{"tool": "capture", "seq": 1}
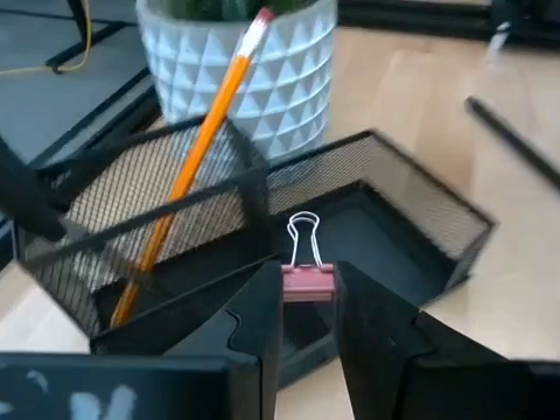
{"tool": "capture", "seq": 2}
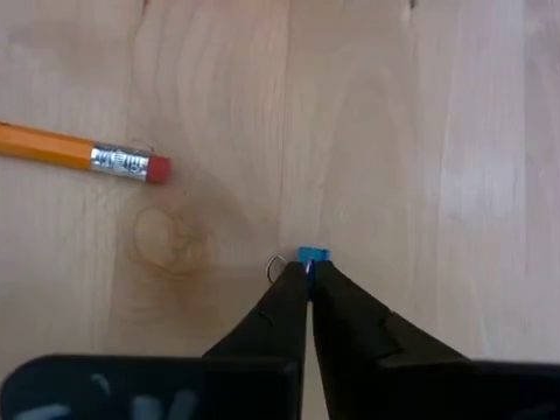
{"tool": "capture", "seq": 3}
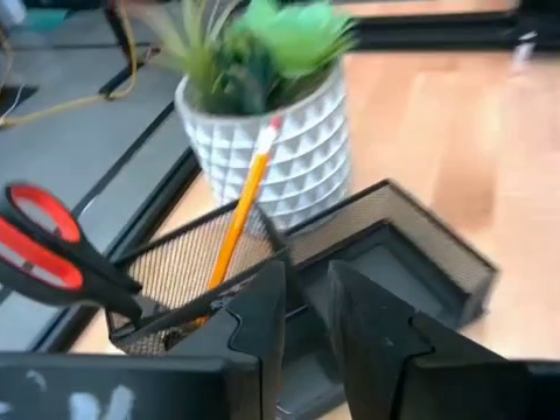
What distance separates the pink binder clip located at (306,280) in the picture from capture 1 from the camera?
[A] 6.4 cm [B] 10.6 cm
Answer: [B] 10.6 cm
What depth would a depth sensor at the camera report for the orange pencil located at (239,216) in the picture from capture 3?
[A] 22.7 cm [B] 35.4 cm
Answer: [A] 22.7 cm
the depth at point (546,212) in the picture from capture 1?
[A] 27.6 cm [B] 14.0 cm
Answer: [A] 27.6 cm
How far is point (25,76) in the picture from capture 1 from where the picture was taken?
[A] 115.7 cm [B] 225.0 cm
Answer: [B] 225.0 cm
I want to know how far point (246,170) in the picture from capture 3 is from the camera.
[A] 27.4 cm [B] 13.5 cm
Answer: [A] 27.4 cm
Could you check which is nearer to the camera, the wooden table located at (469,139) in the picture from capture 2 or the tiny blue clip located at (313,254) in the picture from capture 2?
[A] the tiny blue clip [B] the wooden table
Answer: [A] the tiny blue clip
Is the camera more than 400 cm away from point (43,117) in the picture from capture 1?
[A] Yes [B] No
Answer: [B] No
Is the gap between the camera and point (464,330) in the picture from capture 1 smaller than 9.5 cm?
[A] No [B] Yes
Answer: [A] No
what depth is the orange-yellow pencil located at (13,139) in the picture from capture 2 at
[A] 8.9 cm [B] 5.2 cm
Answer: [A] 8.9 cm
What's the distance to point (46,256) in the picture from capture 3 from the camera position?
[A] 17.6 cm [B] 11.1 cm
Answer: [A] 17.6 cm
